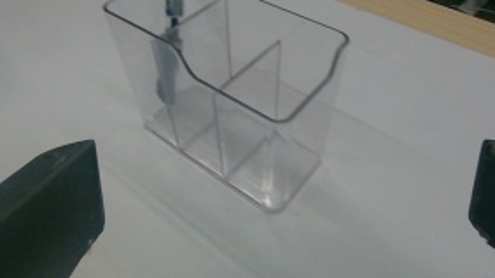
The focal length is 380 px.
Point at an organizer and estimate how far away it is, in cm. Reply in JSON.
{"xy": [233, 72], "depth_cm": 27.2}
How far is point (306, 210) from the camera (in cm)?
24.5
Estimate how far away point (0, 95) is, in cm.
32.2
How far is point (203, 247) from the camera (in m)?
0.229
